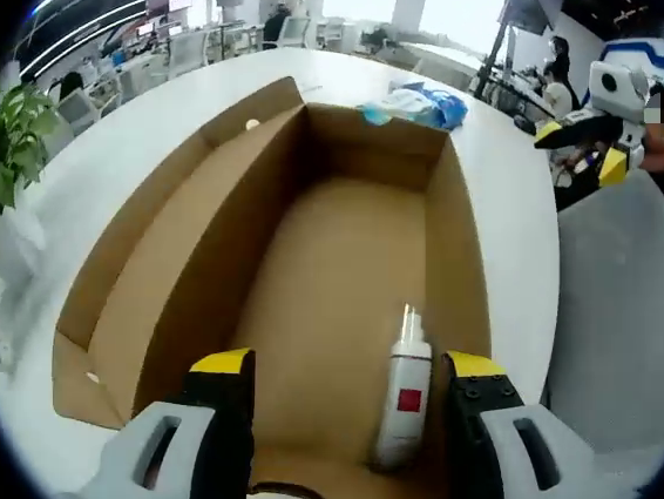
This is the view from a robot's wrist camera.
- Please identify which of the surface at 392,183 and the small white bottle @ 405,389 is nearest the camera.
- The small white bottle @ 405,389.
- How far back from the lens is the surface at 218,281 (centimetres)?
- Roughly 15 centimetres.
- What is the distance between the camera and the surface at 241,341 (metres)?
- Roughly 0.17 metres.
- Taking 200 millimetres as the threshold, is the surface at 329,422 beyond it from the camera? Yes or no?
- No.
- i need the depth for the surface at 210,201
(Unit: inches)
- Roughly 6 inches.
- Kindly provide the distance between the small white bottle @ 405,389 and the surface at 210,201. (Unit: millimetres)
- Roughly 175 millimetres.
